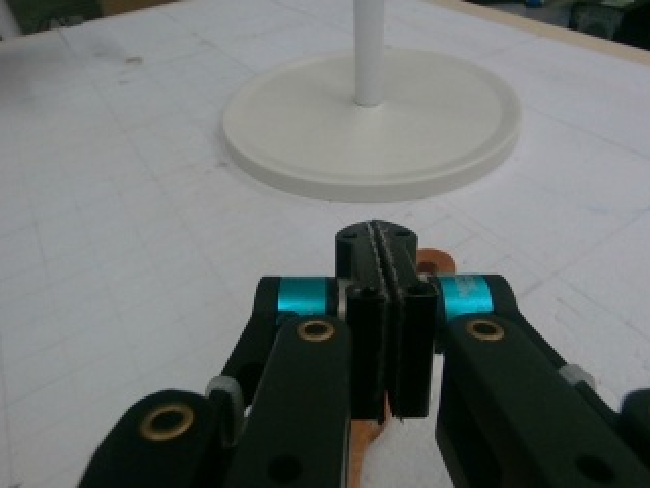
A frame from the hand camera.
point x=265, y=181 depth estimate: 260 mm
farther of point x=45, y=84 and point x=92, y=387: point x=45, y=84
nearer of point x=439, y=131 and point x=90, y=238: point x=90, y=238
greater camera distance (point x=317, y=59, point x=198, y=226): point x=317, y=59
